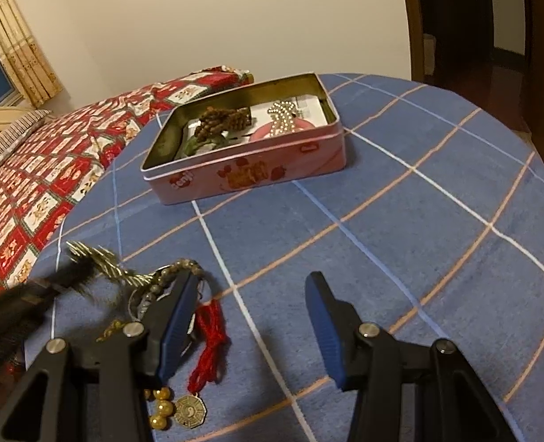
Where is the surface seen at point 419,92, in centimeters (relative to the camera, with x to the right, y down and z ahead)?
(19.6, -16.2, 28.8)

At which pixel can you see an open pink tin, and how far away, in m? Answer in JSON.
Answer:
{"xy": [246, 167], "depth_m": 0.239}

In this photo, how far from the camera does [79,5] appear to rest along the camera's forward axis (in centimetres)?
118.8

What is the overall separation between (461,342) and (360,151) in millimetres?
196

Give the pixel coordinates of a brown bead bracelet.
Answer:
(222, 119)

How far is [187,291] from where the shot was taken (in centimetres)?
9.8

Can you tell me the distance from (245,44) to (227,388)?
5.198ft

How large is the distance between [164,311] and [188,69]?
6.050ft

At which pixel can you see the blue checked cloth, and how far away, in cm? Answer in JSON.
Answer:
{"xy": [411, 218], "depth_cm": 18.9}

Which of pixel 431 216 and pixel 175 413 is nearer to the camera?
pixel 175 413

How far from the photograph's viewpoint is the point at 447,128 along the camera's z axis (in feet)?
0.770

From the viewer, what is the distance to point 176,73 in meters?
1.576

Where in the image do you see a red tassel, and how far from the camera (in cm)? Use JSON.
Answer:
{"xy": [211, 341], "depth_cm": 15.4}

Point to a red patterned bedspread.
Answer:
(23, 190)

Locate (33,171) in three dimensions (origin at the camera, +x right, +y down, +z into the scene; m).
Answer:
(-0.720, -0.144, 0.577)

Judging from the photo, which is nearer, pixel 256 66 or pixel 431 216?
pixel 431 216

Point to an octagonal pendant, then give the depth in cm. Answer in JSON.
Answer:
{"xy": [188, 413], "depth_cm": 13.1}

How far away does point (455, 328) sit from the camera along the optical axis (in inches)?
5.00

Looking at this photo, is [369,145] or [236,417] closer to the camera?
[236,417]

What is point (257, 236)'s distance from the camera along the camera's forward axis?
0.216 metres

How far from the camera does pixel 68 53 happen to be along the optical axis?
1.463m

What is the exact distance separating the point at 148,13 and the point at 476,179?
1.900m

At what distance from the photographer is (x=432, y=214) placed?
18.5 cm
